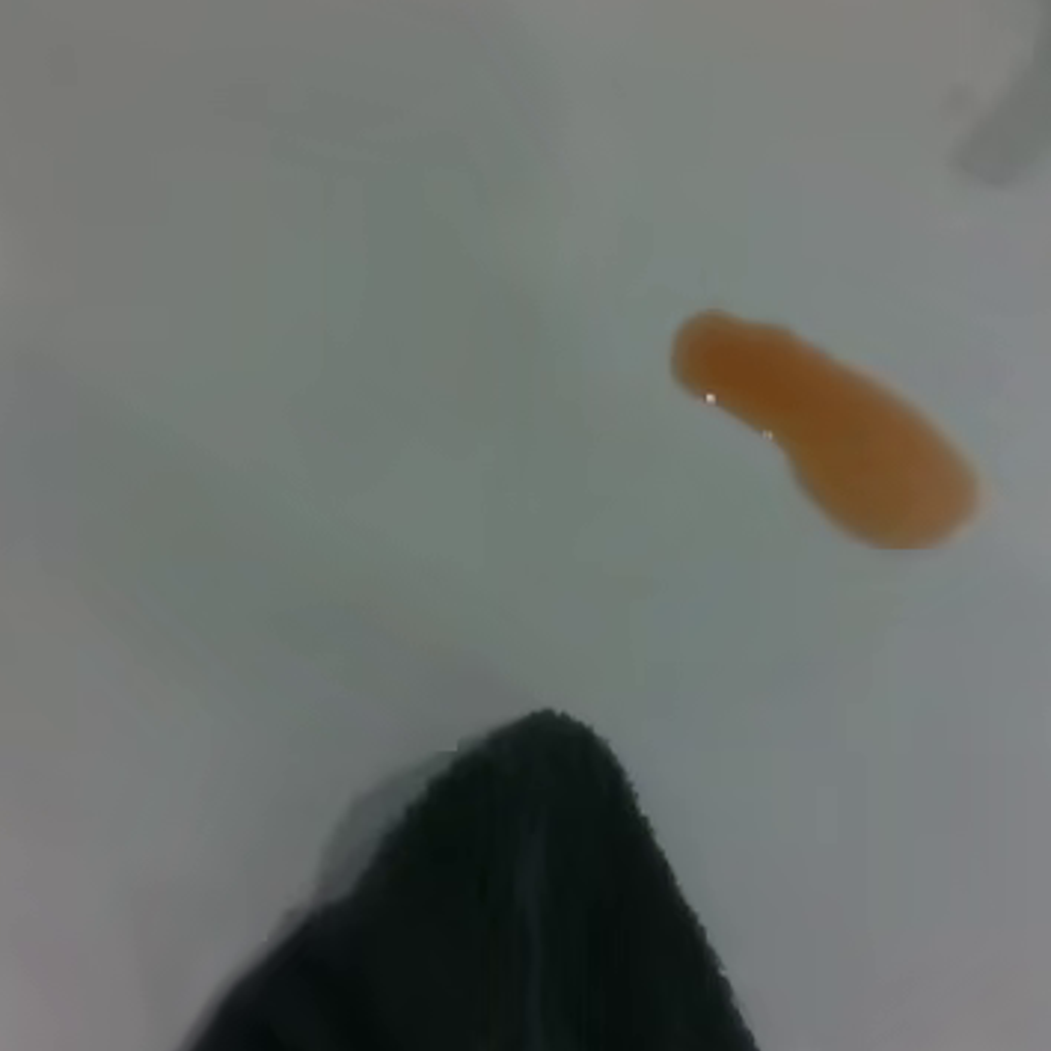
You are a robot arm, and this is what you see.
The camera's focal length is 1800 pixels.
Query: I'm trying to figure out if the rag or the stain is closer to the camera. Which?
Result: The rag.
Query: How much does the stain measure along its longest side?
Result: 57 mm.
